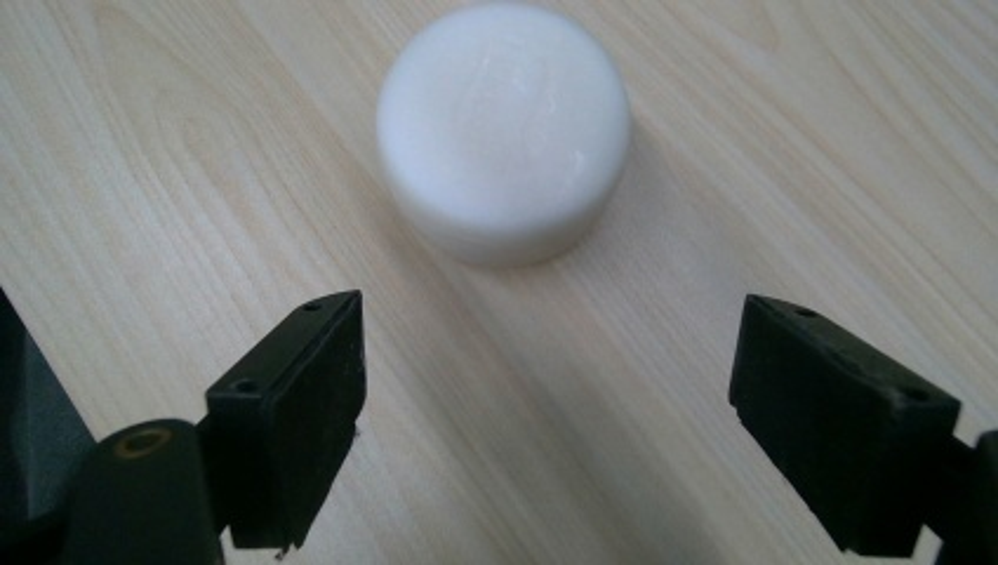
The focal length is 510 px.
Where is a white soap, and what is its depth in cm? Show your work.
Position in the image: (504, 111)
Endpoints: (377, 134), (629, 134)
Size in pixels = 629 - 377 = 252 px
Actual size ≈ 6.1 cm
Depth = focal length · actual size / size in pixels = 510 · 6.1 / 252 = 12.3 cm
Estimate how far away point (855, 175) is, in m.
0.161
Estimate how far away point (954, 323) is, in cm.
15.5
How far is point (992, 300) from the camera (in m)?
0.156
